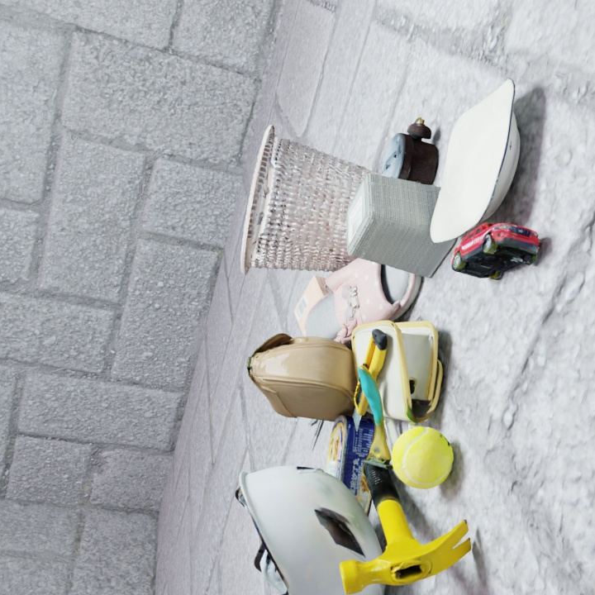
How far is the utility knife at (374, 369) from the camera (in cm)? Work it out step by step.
Edges: (383, 331), (357, 417)
True span parallel to the image plane ≈ 11.0 cm
Apparent span = √((383 - 357)² + (417 - 331)²) = 90 px
Focal length ≈ 760 px
Depth = focal length · true span / apparent span = 760 · 11.0 / 90 = 92.9 cm
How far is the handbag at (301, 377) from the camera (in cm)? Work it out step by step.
Edges: (248, 375), (355, 375)
True span parallel to the image plane ≈ 15.1 cm
Apparent span = 355 - 248 = 107 px
Depth = focal length · true span / apparent span = 760 · 15.1 / 107 = 107.3 cm
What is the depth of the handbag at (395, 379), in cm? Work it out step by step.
Edges: (410, 321), (411, 424)
True span parallel to the image plane ≈ 12.5 cm
Apparent span = √((411 - 410)² + (424 - 321)²) = 103 px
Depth = focal length · true span / apparent span = 760 · 12.5 / 103 = 92.2 cm
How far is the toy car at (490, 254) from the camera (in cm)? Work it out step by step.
Edges: (454, 247), (537, 257)
True span parallel to the image plane ≈ 8.3 cm
Apparent span = √((537 - 454)² + (257 - 247)²) = 84 px
Depth = focal length · true span / apparent span = 760 · 8.3 / 84 = 75.1 cm
